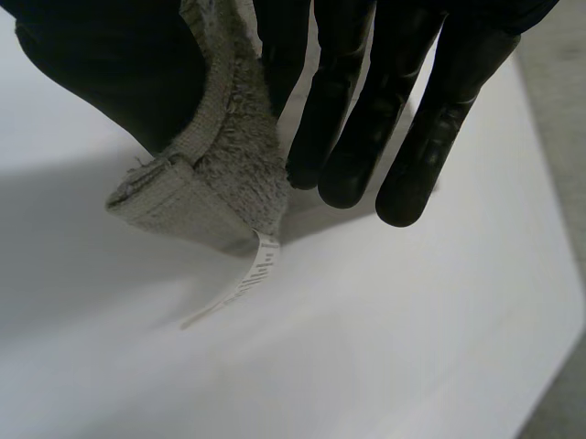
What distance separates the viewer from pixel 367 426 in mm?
299

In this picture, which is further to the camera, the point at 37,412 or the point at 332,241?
the point at 332,241

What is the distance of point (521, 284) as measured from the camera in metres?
0.495

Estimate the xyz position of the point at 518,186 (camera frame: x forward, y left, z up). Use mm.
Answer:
(549, -351, 47)

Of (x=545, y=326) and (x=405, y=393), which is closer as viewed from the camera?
(x=405, y=393)

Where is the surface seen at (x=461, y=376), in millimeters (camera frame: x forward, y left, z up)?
(382, -183, -171)

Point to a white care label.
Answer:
[248, 275]

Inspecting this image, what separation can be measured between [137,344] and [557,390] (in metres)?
0.822

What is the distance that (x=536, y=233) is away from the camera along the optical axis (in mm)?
553

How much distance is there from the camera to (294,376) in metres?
0.265

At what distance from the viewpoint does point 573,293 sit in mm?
606

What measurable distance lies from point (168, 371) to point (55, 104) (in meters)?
0.165

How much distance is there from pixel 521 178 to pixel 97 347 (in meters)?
0.605

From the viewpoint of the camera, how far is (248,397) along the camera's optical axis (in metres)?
0.243

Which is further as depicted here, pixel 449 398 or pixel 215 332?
pixel 449 398

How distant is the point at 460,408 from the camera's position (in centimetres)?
37.6

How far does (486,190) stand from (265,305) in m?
0.371

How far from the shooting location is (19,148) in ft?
0.607
